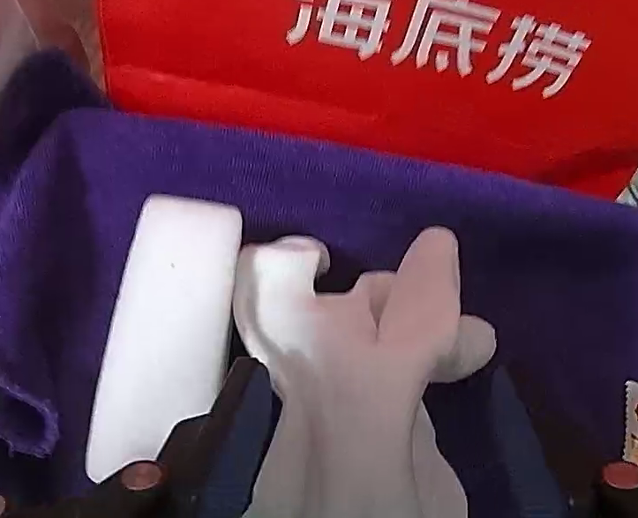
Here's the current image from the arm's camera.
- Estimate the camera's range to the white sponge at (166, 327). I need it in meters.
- The camera is 0.130 m from the white sponge at (166, 327).
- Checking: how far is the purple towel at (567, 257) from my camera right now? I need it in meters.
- I'd say 0.211 m.
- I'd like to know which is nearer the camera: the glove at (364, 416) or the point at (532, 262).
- Pretty sure it's the glove at (364, 416).
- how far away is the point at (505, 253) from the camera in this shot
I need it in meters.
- 0.209 m or so.
